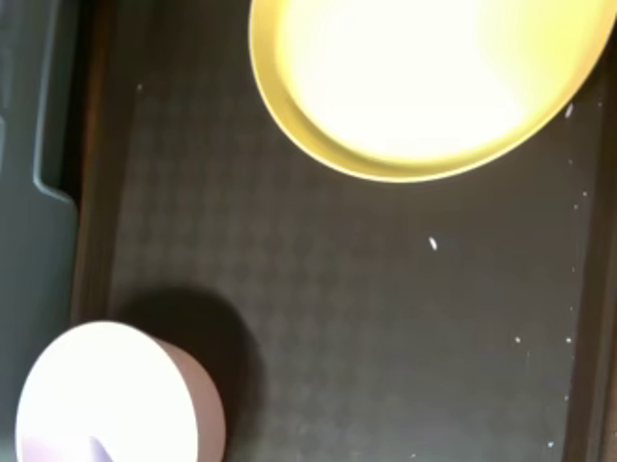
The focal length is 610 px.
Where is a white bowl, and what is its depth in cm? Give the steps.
Pixel: (122, 408)
Opposite edges: (17, 433), (223, 418)
Span in the image = √((223 - 17)² + (433 - 418)²) = 207 px
True span ≈ 11.7 cm
Depth = focal length · true span / span in the image = 610 · 11.7 / 207 = 34.5 cm
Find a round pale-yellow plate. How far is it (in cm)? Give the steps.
Pixel: (416, 79)
Opposite edges: (260, 85), (578, 85)
Span in the image = 578 - 260 = 318 px
True span ≈ 16.1 cm
Depth = focal length · true span / span in the image = 610 · 16.1 / 318 = 30.9 cm
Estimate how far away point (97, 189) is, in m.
0.38
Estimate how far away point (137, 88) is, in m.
0.37
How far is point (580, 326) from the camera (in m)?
0.28
